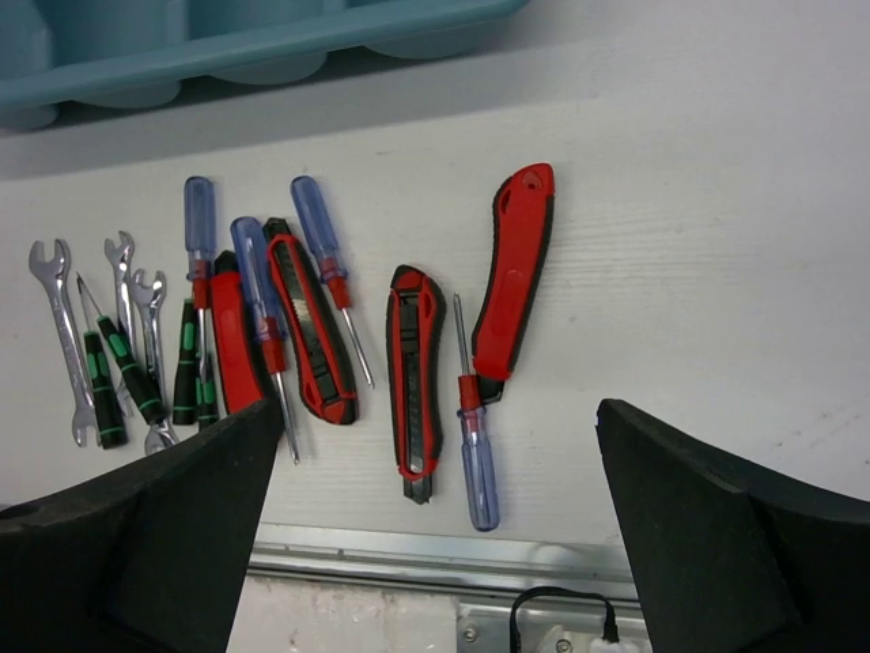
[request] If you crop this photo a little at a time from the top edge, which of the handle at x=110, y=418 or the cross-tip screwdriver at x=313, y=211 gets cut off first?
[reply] the cross-tip screwdriver
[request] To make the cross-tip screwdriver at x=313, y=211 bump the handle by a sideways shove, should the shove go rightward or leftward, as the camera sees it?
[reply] leftward
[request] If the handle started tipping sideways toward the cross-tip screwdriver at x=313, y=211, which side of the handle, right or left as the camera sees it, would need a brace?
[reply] right
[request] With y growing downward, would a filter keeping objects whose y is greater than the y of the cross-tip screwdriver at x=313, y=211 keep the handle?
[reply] yes
